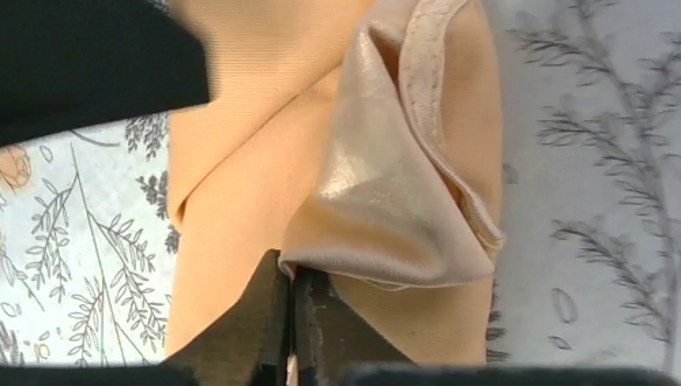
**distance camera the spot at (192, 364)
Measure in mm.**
77mm.

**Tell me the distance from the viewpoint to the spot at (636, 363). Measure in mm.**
139mm.

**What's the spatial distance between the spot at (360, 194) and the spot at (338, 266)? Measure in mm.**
15mm.

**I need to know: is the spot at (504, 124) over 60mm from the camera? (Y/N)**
Y.

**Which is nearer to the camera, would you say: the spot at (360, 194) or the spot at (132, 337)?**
The spot at (360, 194).

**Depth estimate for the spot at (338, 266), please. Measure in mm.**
118mm.

